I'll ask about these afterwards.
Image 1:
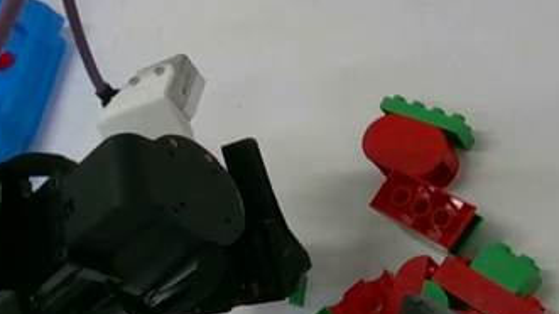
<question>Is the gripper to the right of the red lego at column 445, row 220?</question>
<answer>No.</answer>
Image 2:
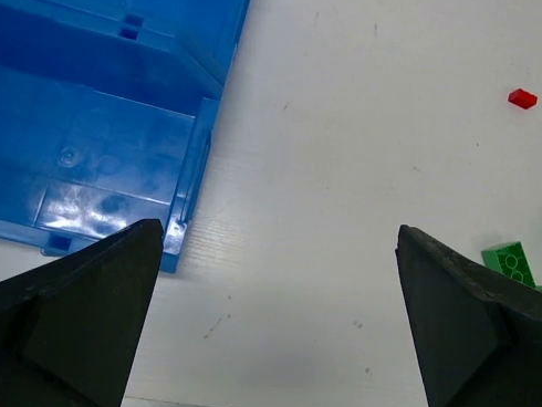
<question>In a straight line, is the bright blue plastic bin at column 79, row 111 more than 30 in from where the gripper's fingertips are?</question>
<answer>No.</answer>
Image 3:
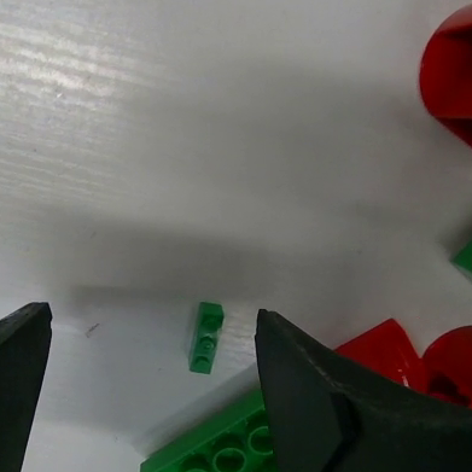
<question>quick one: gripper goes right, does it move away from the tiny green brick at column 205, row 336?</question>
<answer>No.</answer>
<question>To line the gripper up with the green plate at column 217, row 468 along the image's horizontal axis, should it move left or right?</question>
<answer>right</answer>
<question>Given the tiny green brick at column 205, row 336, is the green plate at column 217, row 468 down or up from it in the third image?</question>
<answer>down</answer>
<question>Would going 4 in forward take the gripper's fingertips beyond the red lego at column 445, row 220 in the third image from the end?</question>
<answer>No.</answer>
